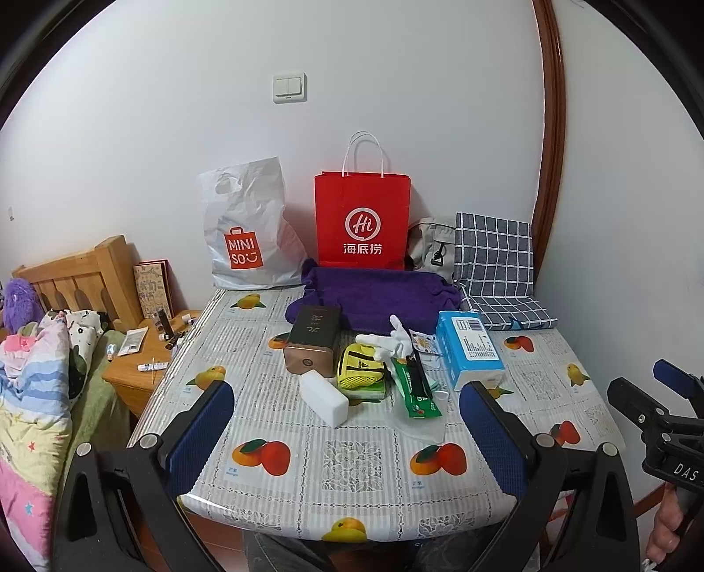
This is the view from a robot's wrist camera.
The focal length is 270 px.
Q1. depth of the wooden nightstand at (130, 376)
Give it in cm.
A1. Around 59.7 cm.

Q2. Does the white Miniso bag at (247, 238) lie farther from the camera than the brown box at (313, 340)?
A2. Yep.

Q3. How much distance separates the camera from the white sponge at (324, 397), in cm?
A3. Around 35.2 cm.

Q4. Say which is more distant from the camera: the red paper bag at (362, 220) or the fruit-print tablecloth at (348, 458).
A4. The red paper bag.

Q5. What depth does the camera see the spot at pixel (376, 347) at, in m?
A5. Around 0.465 m.

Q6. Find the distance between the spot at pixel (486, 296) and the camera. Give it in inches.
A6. Around 25.5 in.

